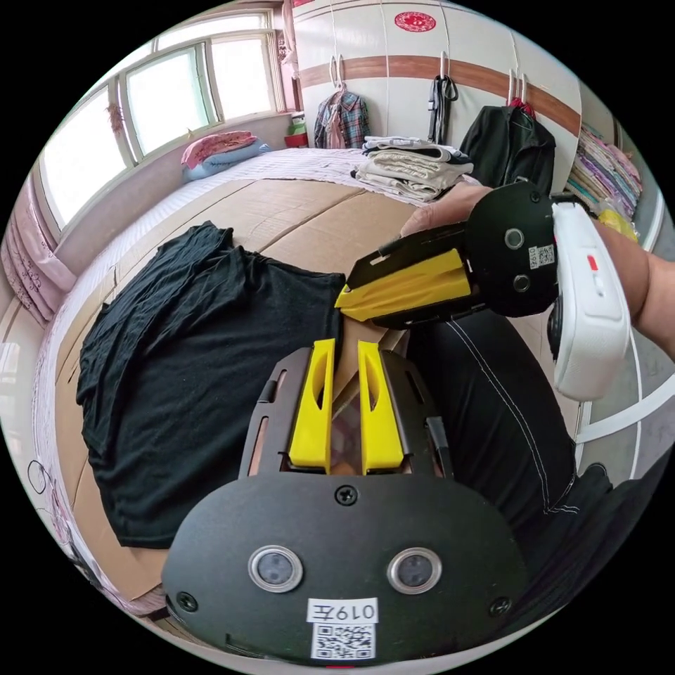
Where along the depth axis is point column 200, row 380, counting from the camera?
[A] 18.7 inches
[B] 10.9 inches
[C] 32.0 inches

B

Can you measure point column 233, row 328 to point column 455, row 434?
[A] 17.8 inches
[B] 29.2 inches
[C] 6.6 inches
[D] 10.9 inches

A

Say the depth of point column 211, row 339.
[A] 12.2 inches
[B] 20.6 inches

A

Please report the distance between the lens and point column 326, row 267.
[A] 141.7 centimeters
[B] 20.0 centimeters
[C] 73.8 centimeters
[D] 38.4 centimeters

D

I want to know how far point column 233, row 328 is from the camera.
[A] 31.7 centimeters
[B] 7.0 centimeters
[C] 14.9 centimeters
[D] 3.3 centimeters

A

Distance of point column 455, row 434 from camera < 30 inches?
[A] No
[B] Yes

B

